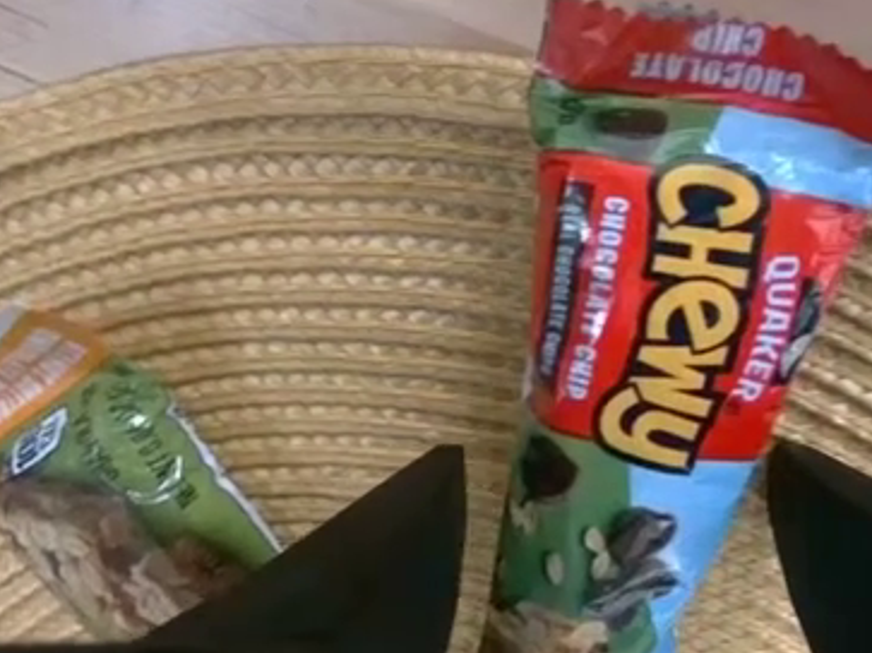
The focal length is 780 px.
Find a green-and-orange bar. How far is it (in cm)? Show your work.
Pixel: (92, 471)
Edge pixels: (7, 539), (174, 405)
Size in the image = sqrt((174 - 7)^2 + (539 - 405)^2) = 214 px
Physical size: about 2.9 cm
Depth = focal length * physical size / size in the image = 780 * 2.9 / 214 = 10.6 cm
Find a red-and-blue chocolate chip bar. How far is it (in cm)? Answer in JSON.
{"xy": [669, 363], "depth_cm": 8.4}
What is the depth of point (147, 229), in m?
0.11
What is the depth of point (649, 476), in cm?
8.9
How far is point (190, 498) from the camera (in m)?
0.11
